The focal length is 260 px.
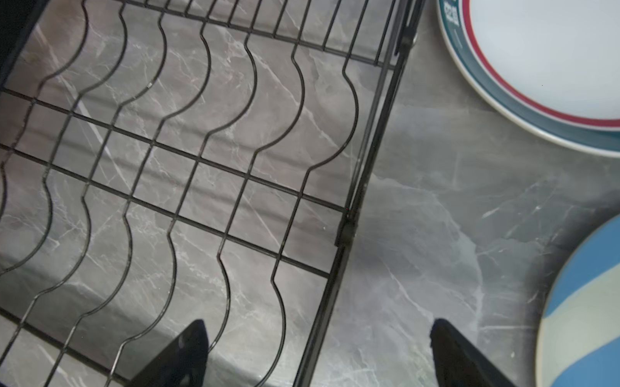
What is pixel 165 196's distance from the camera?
0.636 feet

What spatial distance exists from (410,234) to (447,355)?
87 mm

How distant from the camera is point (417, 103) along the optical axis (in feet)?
0.574

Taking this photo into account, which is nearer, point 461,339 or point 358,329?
point 461,339

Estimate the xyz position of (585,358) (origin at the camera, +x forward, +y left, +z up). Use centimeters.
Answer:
(13.8, -14.9, -8.3)

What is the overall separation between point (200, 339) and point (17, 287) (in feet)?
0.696

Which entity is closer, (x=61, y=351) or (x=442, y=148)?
(x=442, y=148)

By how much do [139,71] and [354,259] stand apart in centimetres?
21.7

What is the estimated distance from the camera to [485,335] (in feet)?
0.496

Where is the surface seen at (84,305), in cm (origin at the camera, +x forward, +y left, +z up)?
(19.3, 16.0, -7.4)

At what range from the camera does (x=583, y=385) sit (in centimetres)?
13.6

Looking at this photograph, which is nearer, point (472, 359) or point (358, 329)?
point (472, 359)

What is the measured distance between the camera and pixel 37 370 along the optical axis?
19.2 cm

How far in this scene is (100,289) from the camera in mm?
193

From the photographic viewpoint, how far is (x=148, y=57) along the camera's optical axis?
0.213 meters

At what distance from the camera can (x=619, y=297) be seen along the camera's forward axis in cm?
13.9

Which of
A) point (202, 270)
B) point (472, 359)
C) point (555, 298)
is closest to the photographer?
point (472, 359)

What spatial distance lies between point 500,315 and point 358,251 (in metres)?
0.089

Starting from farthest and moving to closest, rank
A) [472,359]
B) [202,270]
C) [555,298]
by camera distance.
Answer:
[202,270], [555,298], [472,359]

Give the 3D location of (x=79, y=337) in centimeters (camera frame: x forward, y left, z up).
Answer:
(19.0, 16.0, -9.4)

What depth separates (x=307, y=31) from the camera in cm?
19.4

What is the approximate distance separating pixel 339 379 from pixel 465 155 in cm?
15.4

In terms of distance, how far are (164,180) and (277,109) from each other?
97mm
